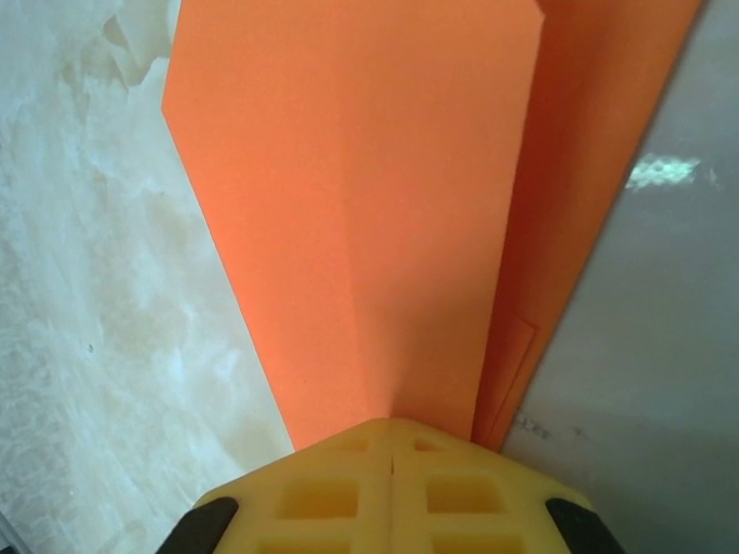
<question>You're looking through the wrist camera. How would you move to aim straight at the orange paper at (346, 96)? Reply in plain English.</question>
<answer>Needs 0.009 m to the left and 0.060 m up to point at the orange paper at (346, 96).</answer>
<question>Determine the axial distance between the fingertips and the orange paper at (346, 96). Reply in plain English.</question>
<answer>Still 0.022 m.</answer>
